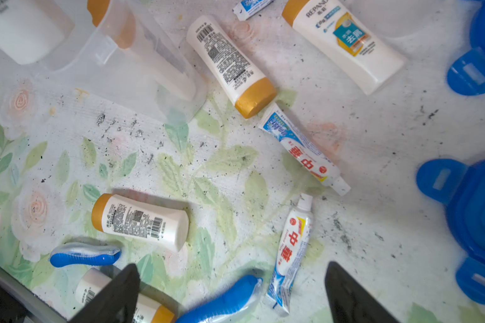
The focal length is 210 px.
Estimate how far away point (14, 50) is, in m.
0.112
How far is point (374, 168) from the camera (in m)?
0.190
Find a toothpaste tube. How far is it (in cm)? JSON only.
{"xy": [292, 248], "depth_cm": 18.9}
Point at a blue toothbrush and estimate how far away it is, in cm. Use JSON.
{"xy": [221, 305], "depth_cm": 20.3}
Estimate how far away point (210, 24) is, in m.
0.229
